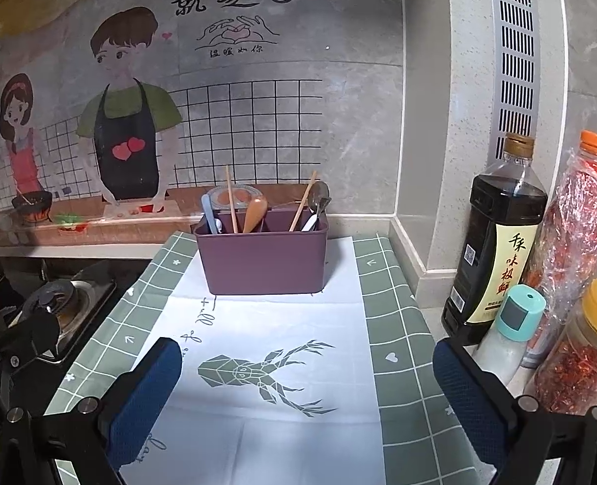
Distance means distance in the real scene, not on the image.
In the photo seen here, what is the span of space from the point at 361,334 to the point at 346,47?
1.494 feet

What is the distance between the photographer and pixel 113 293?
44.7 centimetres

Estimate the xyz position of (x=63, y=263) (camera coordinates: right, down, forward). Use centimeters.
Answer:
(-54.4, 4.2, 54.0)

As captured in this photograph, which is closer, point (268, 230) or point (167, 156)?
point (268, 230)

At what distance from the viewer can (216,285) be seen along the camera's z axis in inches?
17.45

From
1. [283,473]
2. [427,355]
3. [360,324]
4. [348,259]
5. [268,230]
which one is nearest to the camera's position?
[283,473]

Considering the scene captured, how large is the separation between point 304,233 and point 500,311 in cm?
26.4

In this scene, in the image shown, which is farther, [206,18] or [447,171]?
[206,18]

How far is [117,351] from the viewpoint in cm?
33.1

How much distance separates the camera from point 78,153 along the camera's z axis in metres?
0.530

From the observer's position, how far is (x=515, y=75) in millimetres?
262

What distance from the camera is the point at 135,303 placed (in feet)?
1.371

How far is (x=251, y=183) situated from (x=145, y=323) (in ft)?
1.030

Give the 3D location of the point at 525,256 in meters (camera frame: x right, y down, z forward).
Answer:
(0.259, 0.014, 0.273)

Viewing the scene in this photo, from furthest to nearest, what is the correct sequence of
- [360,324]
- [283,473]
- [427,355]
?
[360,324] → [427,355] → [283,473]

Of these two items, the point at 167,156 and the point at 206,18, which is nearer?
the point at 206,18

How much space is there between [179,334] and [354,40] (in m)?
0.537

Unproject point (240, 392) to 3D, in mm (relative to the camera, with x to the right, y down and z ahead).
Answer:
(-65, 164, 298)

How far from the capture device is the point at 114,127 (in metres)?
0.505

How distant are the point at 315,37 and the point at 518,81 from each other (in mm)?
328

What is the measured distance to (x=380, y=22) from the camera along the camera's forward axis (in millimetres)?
404

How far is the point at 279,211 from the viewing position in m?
0.471

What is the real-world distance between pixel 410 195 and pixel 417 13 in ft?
1.014
